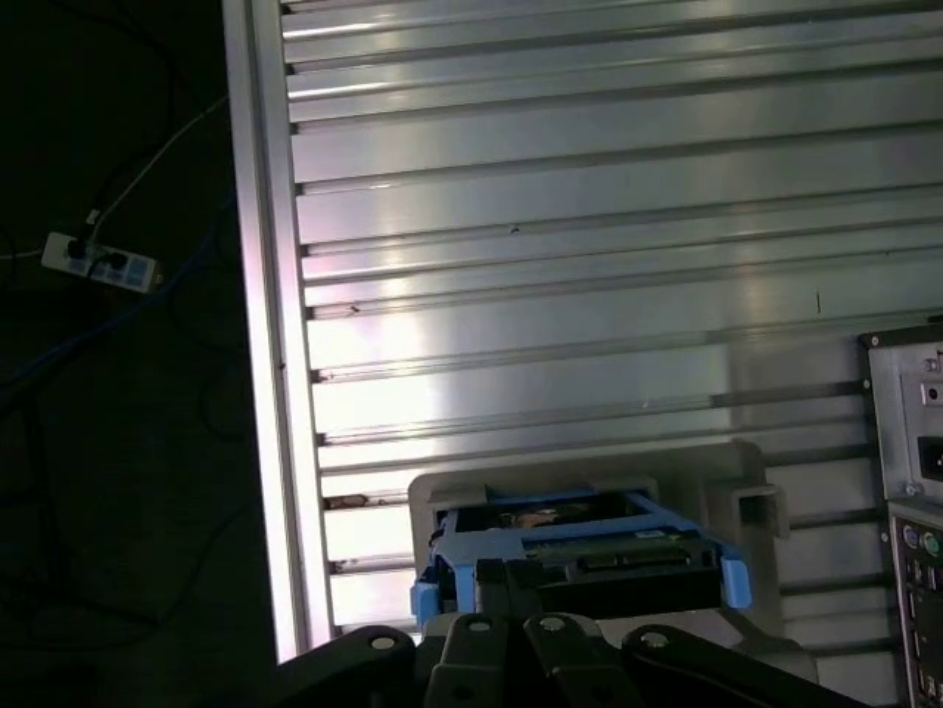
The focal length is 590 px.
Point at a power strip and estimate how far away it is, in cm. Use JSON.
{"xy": [105, 260], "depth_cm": 119.3}
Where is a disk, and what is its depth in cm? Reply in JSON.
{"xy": [619, 553], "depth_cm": 21.5}
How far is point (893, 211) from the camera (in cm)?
36.4
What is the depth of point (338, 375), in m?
0.371
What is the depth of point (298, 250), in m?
0.372
